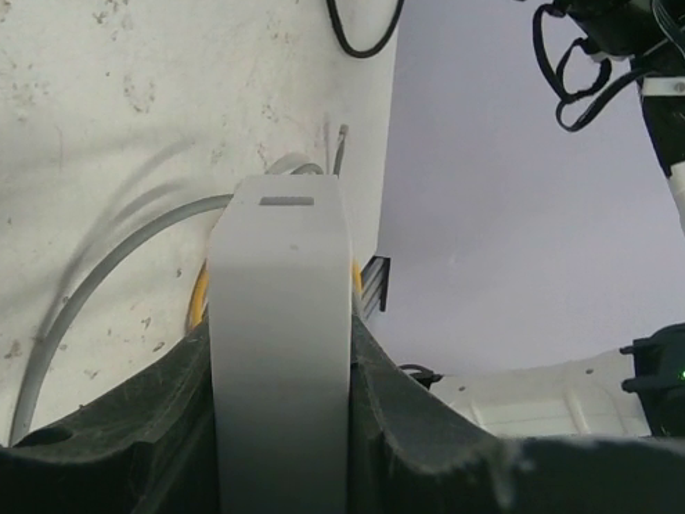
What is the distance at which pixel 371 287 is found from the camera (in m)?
0.865

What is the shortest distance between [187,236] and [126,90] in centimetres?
10.4

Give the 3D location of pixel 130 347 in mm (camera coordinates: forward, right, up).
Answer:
(319, -116, -49)

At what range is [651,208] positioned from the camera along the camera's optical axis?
2.513 feet

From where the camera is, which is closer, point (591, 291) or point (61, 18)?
point (61, 18)

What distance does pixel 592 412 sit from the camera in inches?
20.15

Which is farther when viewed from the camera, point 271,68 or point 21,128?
point 271,68

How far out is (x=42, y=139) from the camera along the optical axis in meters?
0.231

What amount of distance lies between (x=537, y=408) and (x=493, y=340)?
0.377 metres

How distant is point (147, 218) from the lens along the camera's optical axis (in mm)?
311

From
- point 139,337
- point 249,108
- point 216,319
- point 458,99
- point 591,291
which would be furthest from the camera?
point 591,291

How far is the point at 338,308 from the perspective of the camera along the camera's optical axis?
0.306ft

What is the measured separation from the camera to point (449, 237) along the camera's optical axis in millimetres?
861

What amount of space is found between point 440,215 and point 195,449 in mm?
787

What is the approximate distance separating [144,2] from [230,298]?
23.2 centimetres

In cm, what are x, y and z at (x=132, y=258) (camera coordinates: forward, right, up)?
(30.6, -11.0, -0.1)

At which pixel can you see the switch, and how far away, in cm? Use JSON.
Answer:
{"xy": [280, 333], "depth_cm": 9.4}

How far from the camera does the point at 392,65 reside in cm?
72.8
